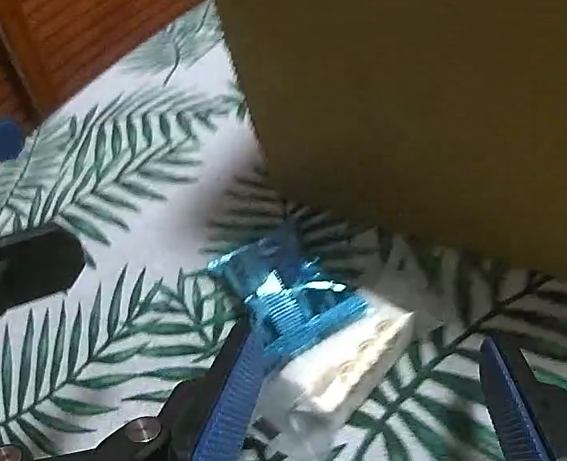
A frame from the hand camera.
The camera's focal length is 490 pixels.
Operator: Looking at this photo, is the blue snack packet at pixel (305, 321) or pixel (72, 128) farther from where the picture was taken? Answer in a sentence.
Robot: Ranking the blue snack packet at pixel (305, 321) and pixel (72, 128) by depth, the farther comes out as pixel (72, 128).
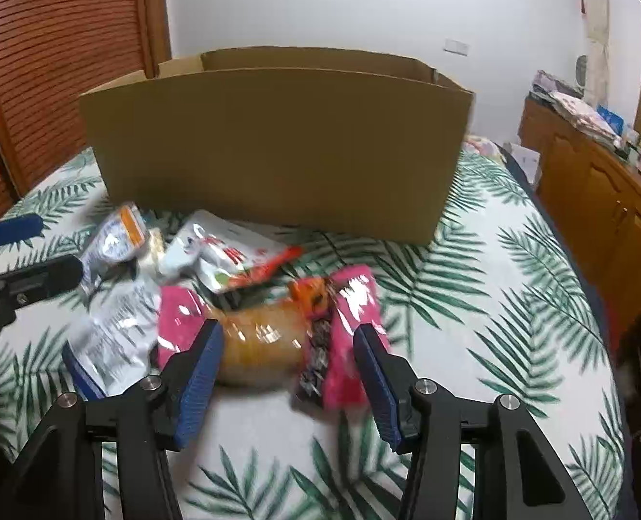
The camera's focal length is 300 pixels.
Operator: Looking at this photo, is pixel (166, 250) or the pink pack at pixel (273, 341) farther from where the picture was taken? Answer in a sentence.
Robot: Ranking pixel (166, 250) and the pink pack at pixel (273, 341) by depth, the farther comes out as pixel (166, 250).
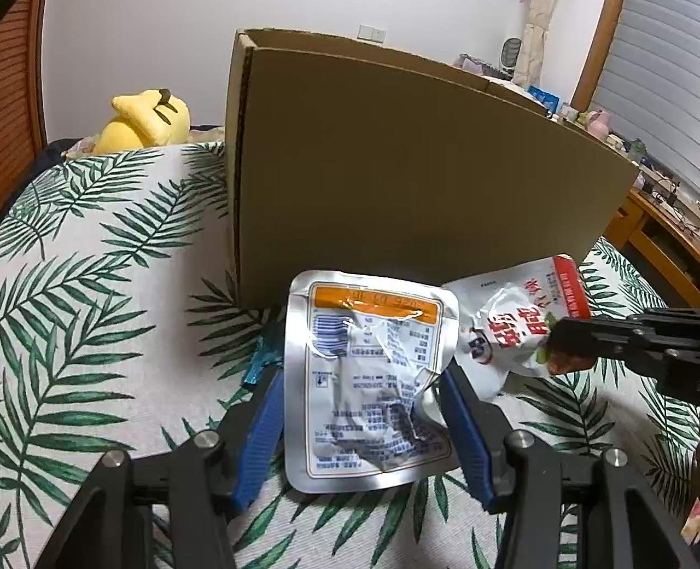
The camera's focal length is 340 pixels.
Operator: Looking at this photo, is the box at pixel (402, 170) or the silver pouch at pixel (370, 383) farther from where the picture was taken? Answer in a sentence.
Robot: Ranking the box at pixel (402, 170) and the silver pouch at pixel (370, 383) by depth, the farther comes out as the box.
